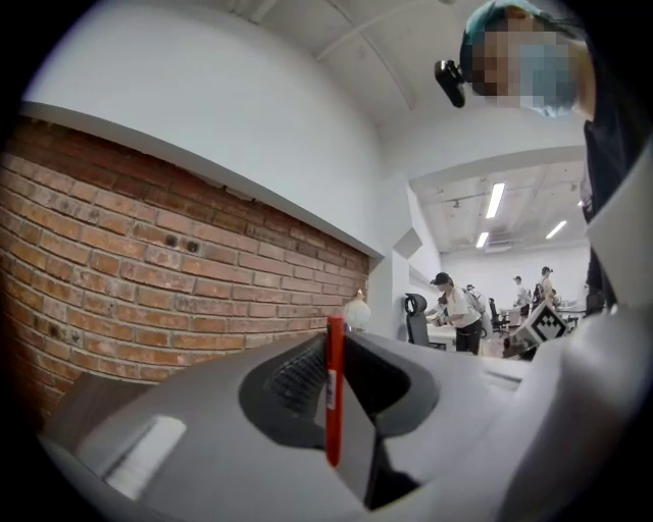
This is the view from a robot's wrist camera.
* **the spot at pixel (333, 172) vs the spot at pixel (260, 142) closest:** spot at pixel (260, 142)
* **Distance (the spot at pixel (290, 142), the spot at pixel (378, 258)) (centimetres):** 93
* **camera-to-spot at pixel (378, 258) distance (centimetres):** 112
* **straight-line distance the spot at pixel (395, 302) to the spot at pixel (260, 142) (centimetres):** 117
* **depth at the spot at pixel (385, 359) (centimetres):** 7
